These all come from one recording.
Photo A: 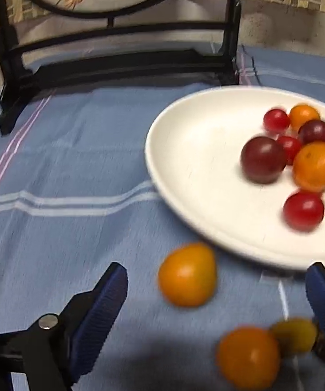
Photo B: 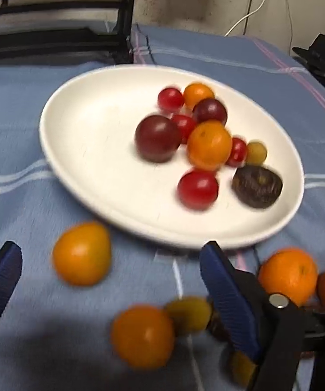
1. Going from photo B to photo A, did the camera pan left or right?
left
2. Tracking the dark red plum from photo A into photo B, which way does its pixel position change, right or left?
left
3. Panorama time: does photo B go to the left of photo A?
no
